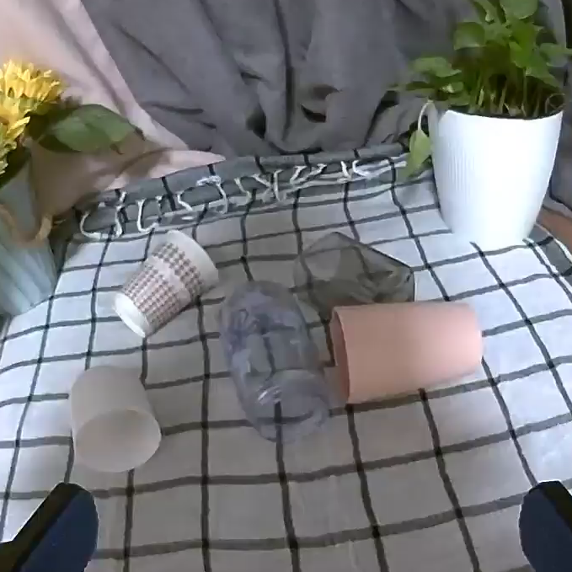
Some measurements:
**Question:** If I put my fingers on the right side of the pink cup at pixel column 391, row 350, from the camera's view, are they between the pink cup at pixel column 391, row 350 and the sunflower vase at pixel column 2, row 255?
**Answer:** no

**Question:** To help a person at the camera spot the white cup at pixel column 114, row 430, should I tell them it's right or left of the sunflower vase?
**Answer:** right

**Question:** Would the centre of the photo get closer to the pink cup at pixel column 391, row 350 if the pink cup at pixel column 391, row 350 were nudged slightly rightward?
**Answer:** no

**Question:** If the camera pans right, will the patterned paper cup at pixel column 180, row 270 drift toward the middle of the frame?
**Answer:** no

